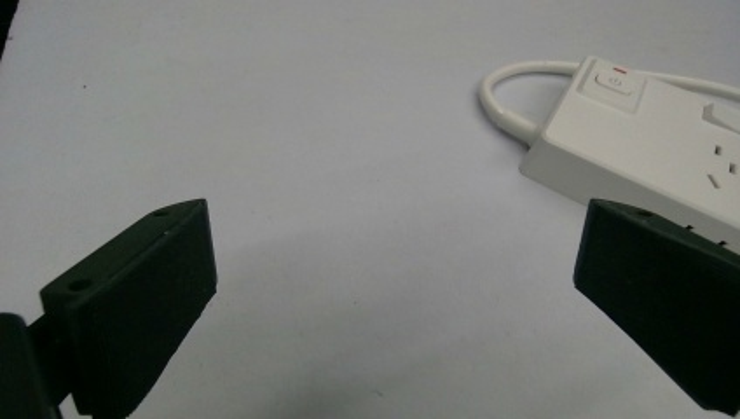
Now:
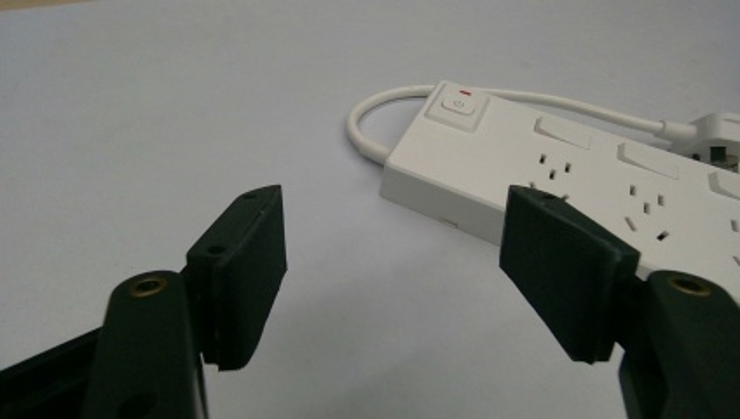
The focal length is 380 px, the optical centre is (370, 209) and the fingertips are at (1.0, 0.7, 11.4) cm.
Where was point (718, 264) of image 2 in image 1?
out of view
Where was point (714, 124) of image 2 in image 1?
out of view
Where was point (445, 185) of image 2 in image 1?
[611, 167]
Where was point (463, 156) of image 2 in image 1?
[626, 138]
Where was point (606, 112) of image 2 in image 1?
out of view
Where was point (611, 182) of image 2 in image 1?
out of view
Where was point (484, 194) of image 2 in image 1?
[656, 181]
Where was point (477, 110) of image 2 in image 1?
[636, 90]
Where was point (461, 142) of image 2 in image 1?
[622, 123]
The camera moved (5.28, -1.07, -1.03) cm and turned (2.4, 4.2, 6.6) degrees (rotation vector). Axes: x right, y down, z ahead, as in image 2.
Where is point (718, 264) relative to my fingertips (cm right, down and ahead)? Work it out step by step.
Match in image 1: out of view, so can't triangulate
Estimated depth ≈ 15.9 cm
Right of the camera = (x − centre x) × depth / focal length = (718 − 370) × 15.9 / 380 = 14.6 cm
Down from the camera = (y − centre y) × depth / focal length = (264 − 209) × 15.9 / 380 = 2.3 cm
From the fingertips = (right, down, depth) − fingertips = (14.6, 2.3, 15.9) − (1.0, 0.7, 11.4) = (13.6, 1.6, 4.5) cm
Between the fingers? no
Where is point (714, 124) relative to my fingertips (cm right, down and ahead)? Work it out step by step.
Match in image 1: out of view, so can't triangulate
Estimated depth ≈ 20.8 cm
Right of the camera ≈ 19.0 cm
Down from the camera ≈ -4.7 cm
From the fingertips = (right, down, depth) − fingertips = (19.0, -4.7, 20.8) − (1.0, 0.7, 11.4) = (18.0, -5.4, 9.4) cm
Between the fingers? no
